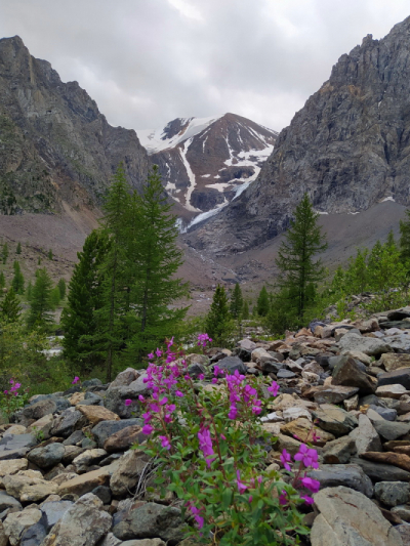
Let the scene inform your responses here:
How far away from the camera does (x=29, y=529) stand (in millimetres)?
2880

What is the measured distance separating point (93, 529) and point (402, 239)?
32527mm

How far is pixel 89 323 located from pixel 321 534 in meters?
21.5

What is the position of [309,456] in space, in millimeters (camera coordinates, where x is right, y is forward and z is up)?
(571, 1805, -1004)

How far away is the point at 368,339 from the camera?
635 cm

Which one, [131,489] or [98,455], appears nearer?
[131,489]

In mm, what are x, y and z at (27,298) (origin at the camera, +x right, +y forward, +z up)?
(-29812, 56437, -4288)

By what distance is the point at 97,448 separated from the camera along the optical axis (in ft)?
14.5

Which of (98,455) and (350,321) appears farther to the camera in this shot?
(350,321)

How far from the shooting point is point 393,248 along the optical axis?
1180cm

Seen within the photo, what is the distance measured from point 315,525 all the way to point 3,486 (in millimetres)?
3319

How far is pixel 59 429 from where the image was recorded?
16.5 feet

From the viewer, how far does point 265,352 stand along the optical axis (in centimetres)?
714

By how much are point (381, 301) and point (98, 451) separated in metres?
10.3

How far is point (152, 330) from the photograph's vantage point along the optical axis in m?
16.3

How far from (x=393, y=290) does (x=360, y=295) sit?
4834 mm

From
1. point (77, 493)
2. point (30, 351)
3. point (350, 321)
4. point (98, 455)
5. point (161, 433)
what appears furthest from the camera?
point (30, 351)

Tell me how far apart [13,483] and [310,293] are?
806 inches

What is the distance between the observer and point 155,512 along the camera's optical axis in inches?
106

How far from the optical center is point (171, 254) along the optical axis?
18.0 m

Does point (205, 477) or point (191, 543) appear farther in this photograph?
point (191, 543)

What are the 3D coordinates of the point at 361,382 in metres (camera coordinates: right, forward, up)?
(2.24, 4.67, -1.57)

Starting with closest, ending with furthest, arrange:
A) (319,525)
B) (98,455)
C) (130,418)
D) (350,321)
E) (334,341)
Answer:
(319,525)
(98,455)
(130,418)
(334,341)
(350,321)
